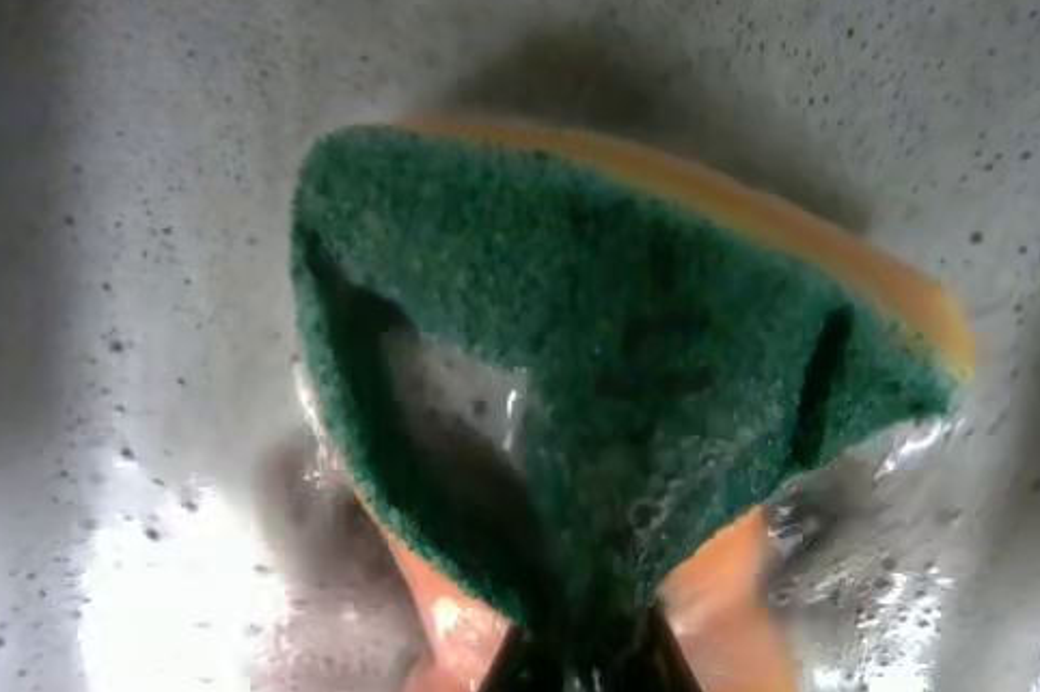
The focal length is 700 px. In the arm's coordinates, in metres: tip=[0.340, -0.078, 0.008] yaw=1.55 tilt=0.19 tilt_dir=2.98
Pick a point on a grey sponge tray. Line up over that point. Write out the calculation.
Grey sponge tray: pixel (80, 550)
Where the gripper would land: (589, 576)
Error right in the picture ≈ -0.076 m
Error up in the picture ≈ 0.005 m
Picture right, in the arm's axes = (cos(yaw), sin(yaw)) = (cos(1.55), sin(1.55)) = (0.021, 1.000)
Picture up, in the arm's axes = (-sin(yaw), cos(yaw)) = (-1.000, 0.021)
Move = error right × picture right + error up × picture up = -0.076 × (0.021, 1.000) + 0.005 × (-1.000, 0.021) = (-0.007, -0.076) m
New position = tip + move = (0.340, -0.078) + (-0.007, -0.076) = (0.333, -0.154) m
Length of the move = √((-0.007)² + (-0.076)²) = 0.076 m
Lined up before moving (within 0.02 m)? 0.076 ≥ 0.02, so no
